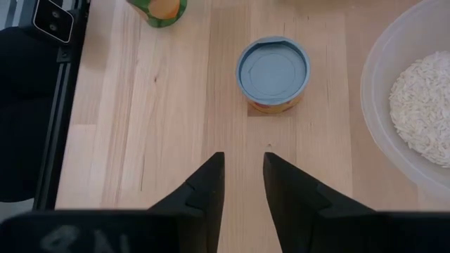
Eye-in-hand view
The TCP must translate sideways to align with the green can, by 0.080 meters left.
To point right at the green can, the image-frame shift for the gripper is up.
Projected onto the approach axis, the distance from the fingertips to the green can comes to 0.189 meters.
